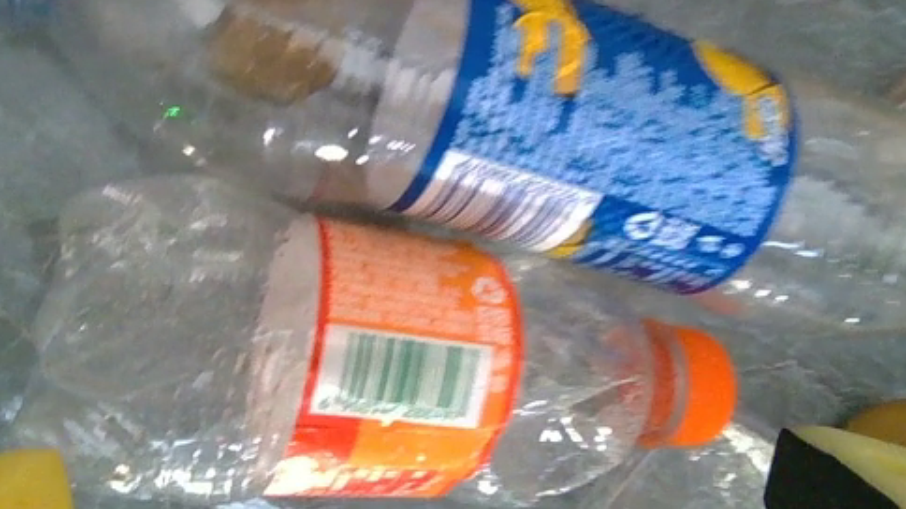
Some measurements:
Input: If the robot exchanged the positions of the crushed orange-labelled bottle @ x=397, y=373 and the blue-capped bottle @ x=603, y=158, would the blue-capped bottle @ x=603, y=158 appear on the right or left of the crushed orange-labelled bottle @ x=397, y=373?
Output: left
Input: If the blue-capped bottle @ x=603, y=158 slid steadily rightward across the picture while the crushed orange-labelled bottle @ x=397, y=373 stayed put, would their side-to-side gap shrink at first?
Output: no
